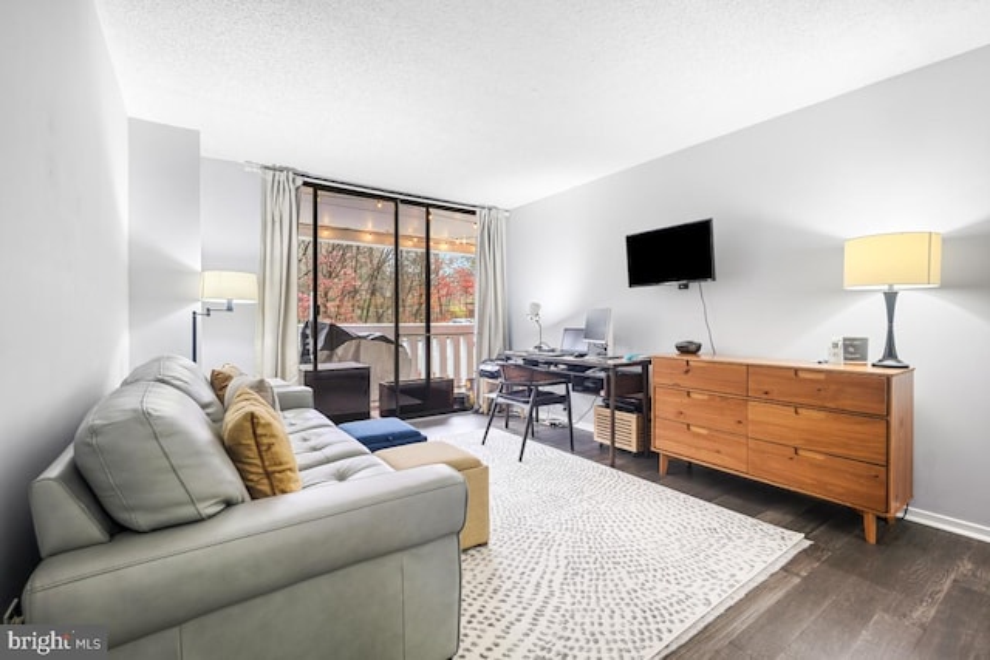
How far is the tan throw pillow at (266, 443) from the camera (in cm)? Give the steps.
Edges: (240, 386), (287, 494)
Real size ≈ 33.5 cm
Apparent size = √((287 − 240)² + (494 − 386)²) = 118 px
Focal length ≈ 440 px
Distance = focal length × real size / apparent size = 440 × 33.5 / 118 = 124.9 cm
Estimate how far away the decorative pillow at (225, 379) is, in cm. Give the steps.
Edges: (237, 367), (216, 397)
Real size ≈ 19.6 cm
Apparent size = √((237 − 216)² + (397 − 367)²) = 37 px
Distance = focal length × real size / apparent size = 440 × 19.6 / 37 = 233.1 cm
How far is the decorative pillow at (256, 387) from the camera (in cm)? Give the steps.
Edges: (223, 403), (280, 405)
Real size ≈ 26.4 cm
Apparent size = √((280 − 223)² + (405 − 403)²) = 57 px
Distance = focal length × real size / apparent size = 440 × 26.4 / 57 = 203.8 cm
